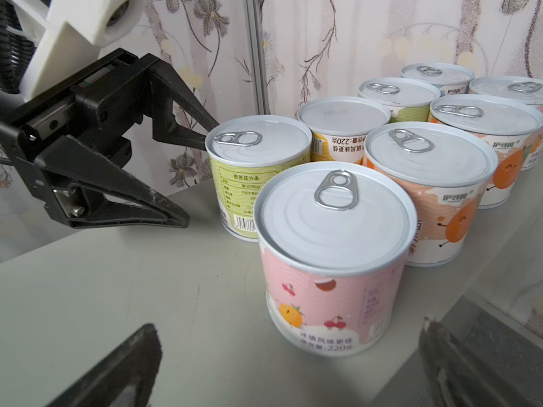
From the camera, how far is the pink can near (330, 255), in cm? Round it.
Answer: 11
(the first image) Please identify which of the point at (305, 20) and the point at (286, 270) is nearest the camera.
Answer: point at (286, 270)
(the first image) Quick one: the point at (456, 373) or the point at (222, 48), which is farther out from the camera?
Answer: point at (222, 48)
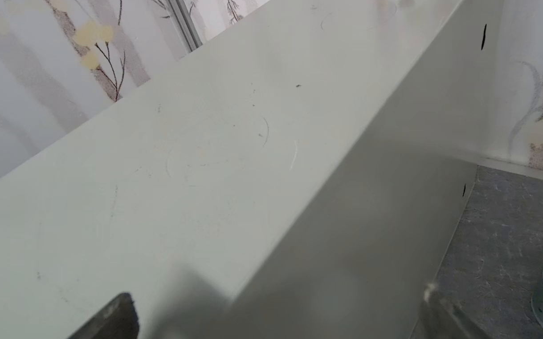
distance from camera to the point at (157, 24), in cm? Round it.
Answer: 79
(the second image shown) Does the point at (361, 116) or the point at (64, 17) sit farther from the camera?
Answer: point at (64, 17)
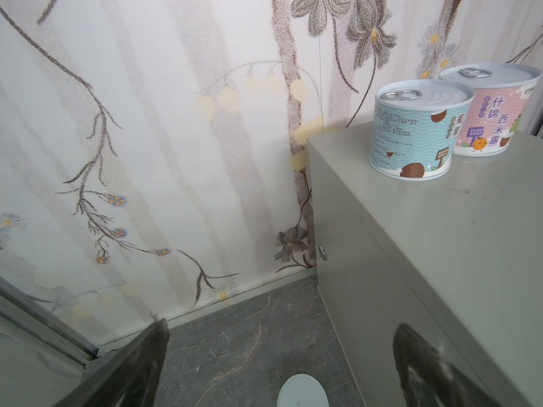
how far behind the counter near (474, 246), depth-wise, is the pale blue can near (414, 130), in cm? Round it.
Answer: 4
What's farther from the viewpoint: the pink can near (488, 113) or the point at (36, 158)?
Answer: point at (36, 158)
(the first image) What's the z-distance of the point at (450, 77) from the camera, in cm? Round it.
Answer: 26
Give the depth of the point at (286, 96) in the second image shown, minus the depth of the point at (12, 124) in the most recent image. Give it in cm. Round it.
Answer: -11
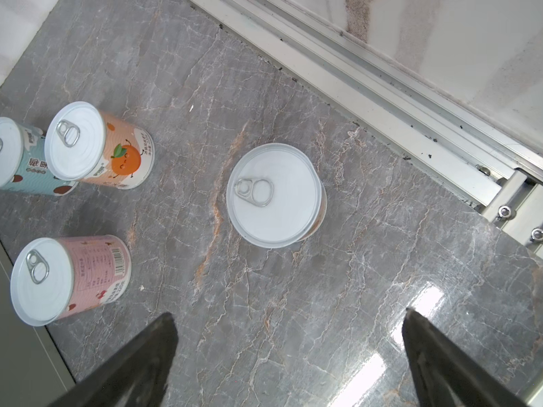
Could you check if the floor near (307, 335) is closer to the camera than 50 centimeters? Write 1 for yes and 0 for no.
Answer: 1
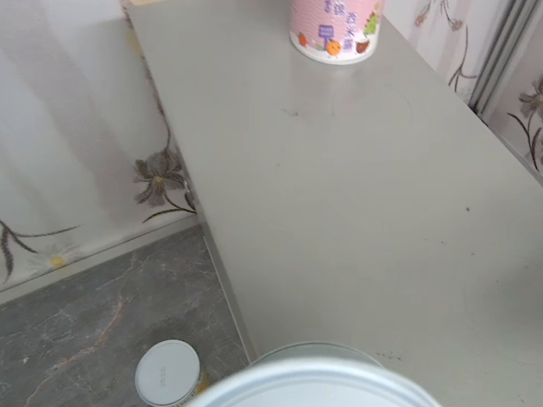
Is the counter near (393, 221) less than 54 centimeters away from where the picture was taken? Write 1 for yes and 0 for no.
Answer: 1
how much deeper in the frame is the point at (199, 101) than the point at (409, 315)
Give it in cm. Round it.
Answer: 10
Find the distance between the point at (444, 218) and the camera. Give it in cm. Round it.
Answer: 22
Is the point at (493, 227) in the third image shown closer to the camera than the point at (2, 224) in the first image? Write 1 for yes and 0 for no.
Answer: 1
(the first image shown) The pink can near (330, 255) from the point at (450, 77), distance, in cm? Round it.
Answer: 27
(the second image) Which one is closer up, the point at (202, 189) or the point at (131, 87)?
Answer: point at (202, 189)
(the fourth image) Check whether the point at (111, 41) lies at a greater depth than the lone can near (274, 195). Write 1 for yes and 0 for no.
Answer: 1
